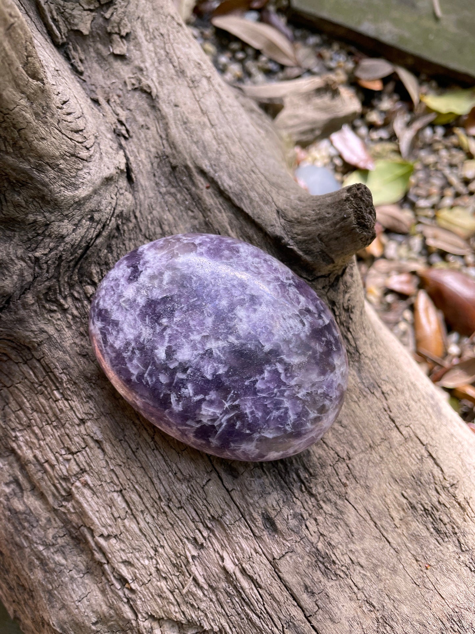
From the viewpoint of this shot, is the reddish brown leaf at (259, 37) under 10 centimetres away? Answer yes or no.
No.
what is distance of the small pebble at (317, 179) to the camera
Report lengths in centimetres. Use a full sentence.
From where the picture was taken, the small pebble at (317, 179) is about 29.1 centimetres away.
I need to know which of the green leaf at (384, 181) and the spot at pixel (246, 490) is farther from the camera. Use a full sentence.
In terms of distance to the camera, between the green leaf at (384, 181) and the spot at pixel (246, 490) the larger belongs to the green leaf at (384, 181).
